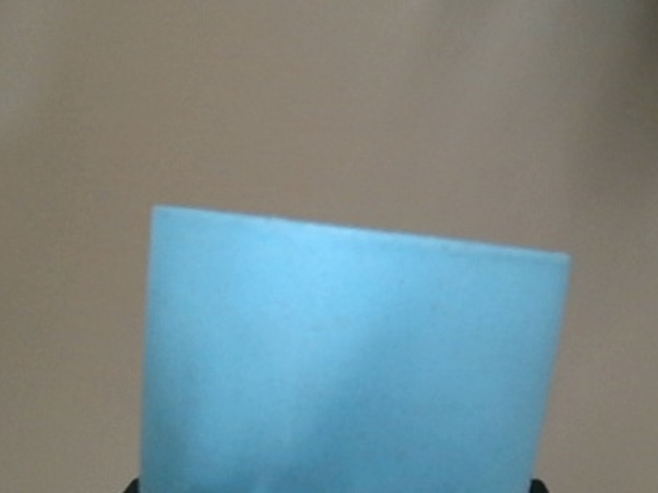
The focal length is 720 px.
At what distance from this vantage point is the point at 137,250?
497 millimetres

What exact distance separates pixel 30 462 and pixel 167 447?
477 millimetres

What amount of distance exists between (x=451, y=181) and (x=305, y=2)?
0.471 ft

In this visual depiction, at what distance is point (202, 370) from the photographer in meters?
0.113

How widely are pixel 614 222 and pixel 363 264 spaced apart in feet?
1.145

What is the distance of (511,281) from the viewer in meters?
0.110

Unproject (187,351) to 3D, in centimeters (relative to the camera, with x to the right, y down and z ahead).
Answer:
(-2.2, 1.7, 11.5)

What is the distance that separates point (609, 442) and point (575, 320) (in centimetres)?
7.8

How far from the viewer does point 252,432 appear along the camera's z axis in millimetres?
110

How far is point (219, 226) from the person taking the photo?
10.9 cm

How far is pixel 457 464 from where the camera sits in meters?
0.112

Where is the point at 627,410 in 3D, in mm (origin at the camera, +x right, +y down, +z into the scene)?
(181, 100, 419)

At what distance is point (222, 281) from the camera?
110 millimetres

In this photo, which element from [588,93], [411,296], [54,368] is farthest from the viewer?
[54,368]

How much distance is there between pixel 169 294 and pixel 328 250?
3.0cm

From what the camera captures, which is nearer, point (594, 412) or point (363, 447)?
point (363, 447)

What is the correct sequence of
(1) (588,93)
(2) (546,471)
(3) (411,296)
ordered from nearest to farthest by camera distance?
(3) (411,296) < (1) (588,93) < (2) (546,471)

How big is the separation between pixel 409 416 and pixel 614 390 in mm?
356

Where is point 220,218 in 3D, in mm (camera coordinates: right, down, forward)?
(-16, -4, 108)

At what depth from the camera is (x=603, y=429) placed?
42.4 cm

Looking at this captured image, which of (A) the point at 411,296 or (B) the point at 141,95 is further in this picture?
(B) the point at 141,95

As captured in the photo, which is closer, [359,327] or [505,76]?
[359,327]

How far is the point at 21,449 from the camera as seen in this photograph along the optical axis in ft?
1.764
